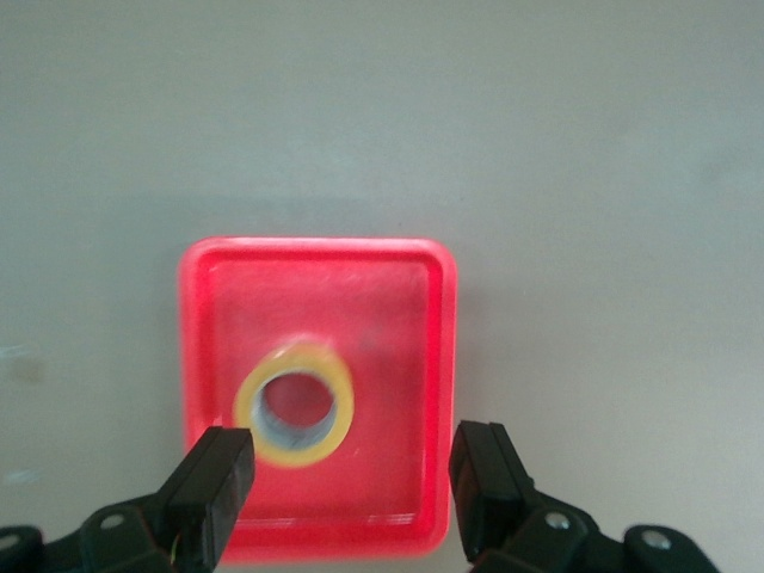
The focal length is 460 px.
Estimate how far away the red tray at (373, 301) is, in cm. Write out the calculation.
Real size: about 26.6 cm
Edges: (184, 400), (451, 400)
Size in pixels = 451 - 184 = 267 px
Distance = focal length * real size / size in pixels = 460 * 26.6 / 267 = 45.8 cm
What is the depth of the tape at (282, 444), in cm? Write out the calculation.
Real size: about 11.6 cm
Edges: (265, 356), (329, 454)
Size in pixels = sqrt((329 - 265)^2 + (454 - 356)^2) = 117 px
Distance = focal length * real size / size in pixels = 460 * 11.6 / 117 = 45.6 cm
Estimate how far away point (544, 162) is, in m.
0.474
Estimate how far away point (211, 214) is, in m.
0.456
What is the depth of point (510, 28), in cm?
45.6
